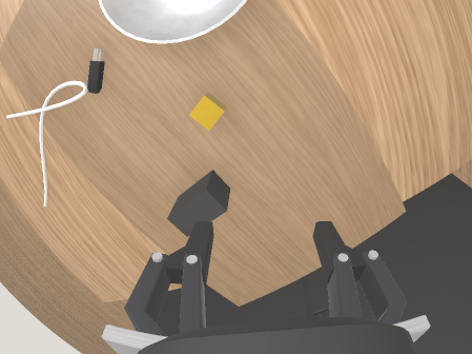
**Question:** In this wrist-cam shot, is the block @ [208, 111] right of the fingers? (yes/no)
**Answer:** No.

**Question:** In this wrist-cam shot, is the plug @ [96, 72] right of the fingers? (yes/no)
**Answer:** No.

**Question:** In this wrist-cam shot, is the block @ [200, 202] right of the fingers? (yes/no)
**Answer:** No.

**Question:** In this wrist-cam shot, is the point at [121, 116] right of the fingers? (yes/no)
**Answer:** No.

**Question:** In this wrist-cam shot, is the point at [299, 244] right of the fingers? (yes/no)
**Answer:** Yes.

